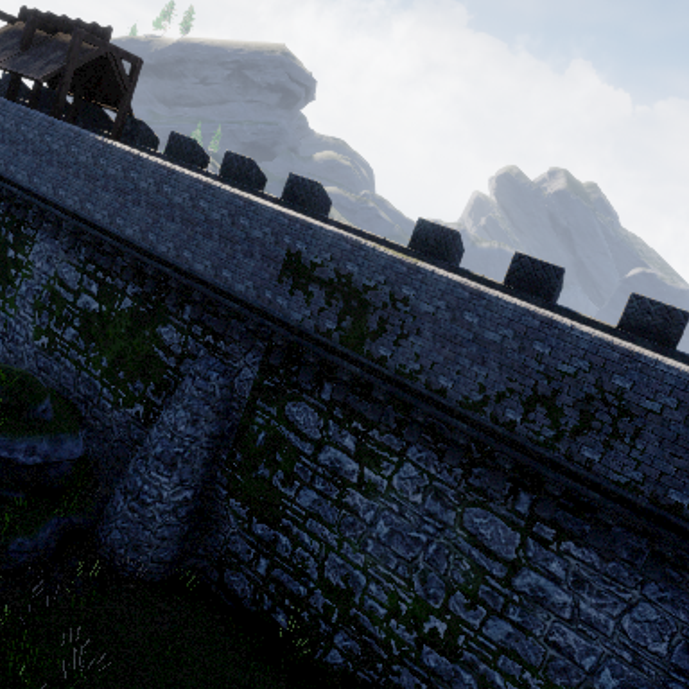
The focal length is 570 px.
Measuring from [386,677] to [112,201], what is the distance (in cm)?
1463

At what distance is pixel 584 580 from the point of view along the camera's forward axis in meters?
12.3

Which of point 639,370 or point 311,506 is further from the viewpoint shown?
point 311,506

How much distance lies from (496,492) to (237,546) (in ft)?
23.7

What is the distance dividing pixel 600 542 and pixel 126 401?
13142 mm

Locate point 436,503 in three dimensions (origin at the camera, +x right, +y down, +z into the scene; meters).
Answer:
(2.01, 3.42, 13.55)

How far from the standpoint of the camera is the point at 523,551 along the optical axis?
12803 millimetres

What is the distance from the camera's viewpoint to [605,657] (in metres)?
12.3

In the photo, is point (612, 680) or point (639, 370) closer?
point (639, 370)

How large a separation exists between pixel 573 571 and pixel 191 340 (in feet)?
35.5

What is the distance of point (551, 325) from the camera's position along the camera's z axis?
11.7 meters

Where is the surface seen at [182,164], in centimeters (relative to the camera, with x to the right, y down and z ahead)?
(-619, -687, 2075)

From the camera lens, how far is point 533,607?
12.8m

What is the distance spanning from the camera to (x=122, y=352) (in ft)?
58.3

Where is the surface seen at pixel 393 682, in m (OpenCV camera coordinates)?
(1.05, 7.51, 14.35)

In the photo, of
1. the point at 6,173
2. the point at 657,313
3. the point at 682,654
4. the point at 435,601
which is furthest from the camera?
the point at 6,173

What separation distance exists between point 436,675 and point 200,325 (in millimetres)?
10115

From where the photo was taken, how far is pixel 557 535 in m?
12.5

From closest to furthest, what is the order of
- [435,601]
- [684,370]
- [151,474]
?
[684,370] → [435,601] → [151,474]

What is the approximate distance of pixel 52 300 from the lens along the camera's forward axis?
19.2 metres

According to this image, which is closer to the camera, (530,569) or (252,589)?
(530,569)

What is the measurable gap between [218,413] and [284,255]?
187 inches

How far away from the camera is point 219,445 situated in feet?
53.3
